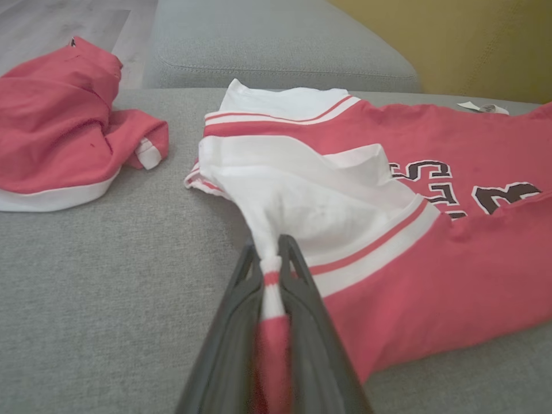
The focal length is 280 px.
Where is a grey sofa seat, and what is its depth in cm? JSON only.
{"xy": [282, 43], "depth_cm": 52.3}
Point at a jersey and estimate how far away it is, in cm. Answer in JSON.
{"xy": [457, 213], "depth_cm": 20.2}
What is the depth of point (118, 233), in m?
0.167
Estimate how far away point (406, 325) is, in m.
0.134
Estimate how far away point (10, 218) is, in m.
0.168
